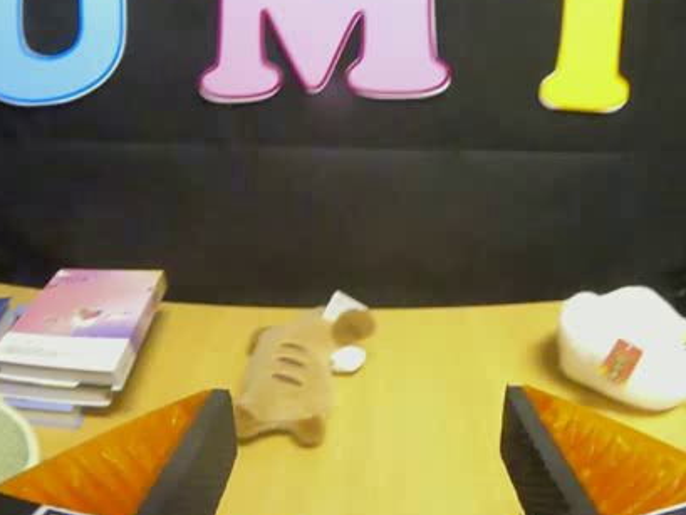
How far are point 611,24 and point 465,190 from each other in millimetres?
383

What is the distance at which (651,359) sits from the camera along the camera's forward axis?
47.7 cm

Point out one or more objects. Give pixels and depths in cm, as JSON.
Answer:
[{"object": "tan plush toy", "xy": [285, 376], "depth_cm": 56.5}, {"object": "wooden bench", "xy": [408, 453], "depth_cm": 52.0}]

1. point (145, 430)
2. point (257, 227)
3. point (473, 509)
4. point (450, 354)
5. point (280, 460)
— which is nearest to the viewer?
point (145, 430)

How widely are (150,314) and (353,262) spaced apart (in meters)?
0.33

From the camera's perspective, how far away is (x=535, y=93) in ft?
2.46

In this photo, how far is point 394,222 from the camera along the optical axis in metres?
0.83

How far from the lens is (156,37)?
2.285 feet

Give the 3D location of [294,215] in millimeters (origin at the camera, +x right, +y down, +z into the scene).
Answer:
(-73, -71, 821)

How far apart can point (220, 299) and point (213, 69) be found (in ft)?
1.37

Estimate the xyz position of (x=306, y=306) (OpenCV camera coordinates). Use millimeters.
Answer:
(-60, 92, 888)

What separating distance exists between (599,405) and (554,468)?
0.52 m

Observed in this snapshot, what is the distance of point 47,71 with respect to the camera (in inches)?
27.85

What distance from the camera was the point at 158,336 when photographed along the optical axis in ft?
2.49

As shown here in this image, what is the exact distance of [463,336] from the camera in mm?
731

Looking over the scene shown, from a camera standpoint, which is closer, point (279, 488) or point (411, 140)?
point (279, 488)

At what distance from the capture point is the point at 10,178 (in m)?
0.81

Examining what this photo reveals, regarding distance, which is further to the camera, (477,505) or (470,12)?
(470,12)
